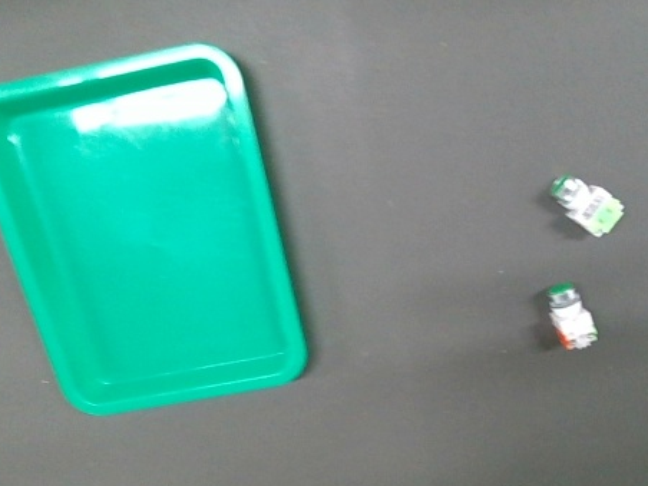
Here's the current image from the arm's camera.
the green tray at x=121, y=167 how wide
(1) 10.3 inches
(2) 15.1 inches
(1)
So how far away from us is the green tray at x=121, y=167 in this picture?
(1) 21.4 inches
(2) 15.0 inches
(1)
